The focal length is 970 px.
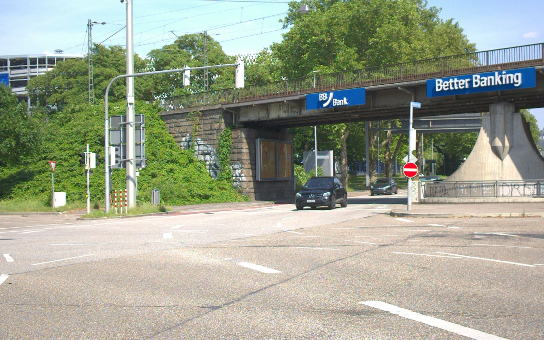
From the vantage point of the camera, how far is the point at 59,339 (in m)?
8.02

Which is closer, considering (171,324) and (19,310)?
(171,324)

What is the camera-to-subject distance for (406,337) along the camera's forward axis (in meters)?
7.75

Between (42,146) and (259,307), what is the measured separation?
5608cm

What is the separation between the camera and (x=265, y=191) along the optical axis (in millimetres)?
64538

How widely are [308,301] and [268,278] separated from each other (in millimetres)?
2083

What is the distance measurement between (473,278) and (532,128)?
120ft

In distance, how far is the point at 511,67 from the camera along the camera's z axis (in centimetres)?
4534

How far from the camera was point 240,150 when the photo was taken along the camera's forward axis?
2508 inches

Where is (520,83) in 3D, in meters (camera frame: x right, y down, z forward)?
(11.59, -3.83, 44.85)

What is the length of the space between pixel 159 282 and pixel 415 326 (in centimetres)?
433

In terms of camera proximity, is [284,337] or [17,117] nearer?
[284,337]

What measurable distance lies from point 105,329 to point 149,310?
106cm

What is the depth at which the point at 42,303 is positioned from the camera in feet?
33.4

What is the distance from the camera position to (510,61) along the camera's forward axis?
46.4m

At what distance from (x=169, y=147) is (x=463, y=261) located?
5220cm

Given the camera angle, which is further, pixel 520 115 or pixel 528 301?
pixel 520 115

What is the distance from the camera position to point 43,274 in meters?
13.2

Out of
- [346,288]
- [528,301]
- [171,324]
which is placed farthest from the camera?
[346,288]

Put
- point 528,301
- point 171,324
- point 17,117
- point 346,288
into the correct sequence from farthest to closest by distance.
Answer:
point 17,117, point 346,288, point 528,301, point 171,324

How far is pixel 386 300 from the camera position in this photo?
981cm

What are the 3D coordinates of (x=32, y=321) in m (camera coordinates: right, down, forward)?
(-2.20, 1.42, 8.97)

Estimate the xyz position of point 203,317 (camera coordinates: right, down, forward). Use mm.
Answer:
(-620, 1398, 9078)
